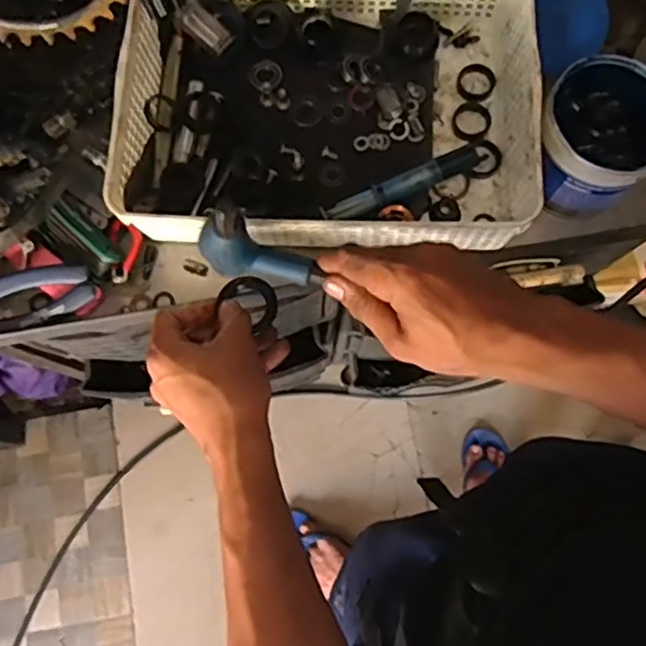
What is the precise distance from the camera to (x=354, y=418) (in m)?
1.365

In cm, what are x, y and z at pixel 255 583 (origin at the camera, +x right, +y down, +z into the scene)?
(-3.9, 15.1, 39.9)

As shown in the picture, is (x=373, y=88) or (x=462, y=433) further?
(x=462, y=433)

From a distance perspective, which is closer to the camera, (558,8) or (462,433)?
(558,8)

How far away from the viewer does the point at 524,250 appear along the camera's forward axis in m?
0.571

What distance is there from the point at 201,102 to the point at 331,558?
963 mm

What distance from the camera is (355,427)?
1.367 meters

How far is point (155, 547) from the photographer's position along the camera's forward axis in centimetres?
137.3

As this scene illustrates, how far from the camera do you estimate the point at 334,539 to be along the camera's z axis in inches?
52.15

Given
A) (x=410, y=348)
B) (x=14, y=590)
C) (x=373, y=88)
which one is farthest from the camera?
(x=14, y=590)

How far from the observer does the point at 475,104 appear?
585mm

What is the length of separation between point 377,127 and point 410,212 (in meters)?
0.091

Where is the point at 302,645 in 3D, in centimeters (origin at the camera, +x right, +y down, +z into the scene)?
(-1.1, 18.2, 38.9)

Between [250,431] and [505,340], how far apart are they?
0.173 metres

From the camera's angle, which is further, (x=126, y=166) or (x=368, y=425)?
(x=368, y=425)

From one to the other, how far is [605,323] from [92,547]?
1.199m

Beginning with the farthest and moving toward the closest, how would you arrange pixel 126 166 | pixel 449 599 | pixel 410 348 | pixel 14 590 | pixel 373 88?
pixel 14 590 > pixel 373 88 > pixel 126 166 > pixel 449 599 > pixel 410 348

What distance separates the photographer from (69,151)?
58.8 cm

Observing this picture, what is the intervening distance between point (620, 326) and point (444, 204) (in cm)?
20.5

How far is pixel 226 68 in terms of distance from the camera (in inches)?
23.24

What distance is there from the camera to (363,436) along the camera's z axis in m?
1.369

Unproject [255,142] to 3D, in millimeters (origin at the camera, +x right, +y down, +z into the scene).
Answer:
(-60, -159, 577)

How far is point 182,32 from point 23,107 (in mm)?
155
